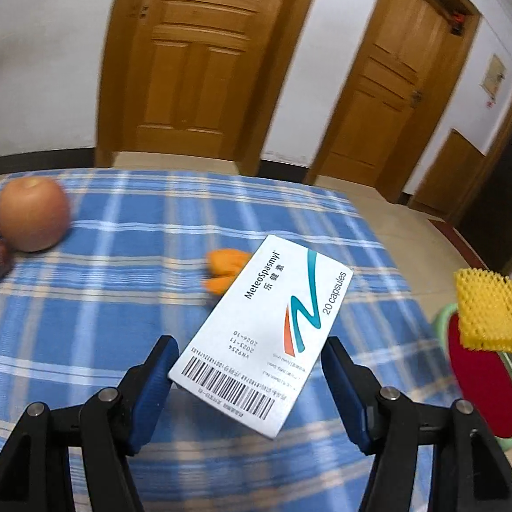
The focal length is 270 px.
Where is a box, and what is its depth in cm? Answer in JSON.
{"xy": [249, 361], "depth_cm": 10.0}
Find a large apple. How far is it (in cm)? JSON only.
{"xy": [31, 216], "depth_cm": 16.1}
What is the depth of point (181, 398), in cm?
15.1
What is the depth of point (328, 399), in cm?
17.4
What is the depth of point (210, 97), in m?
1.374
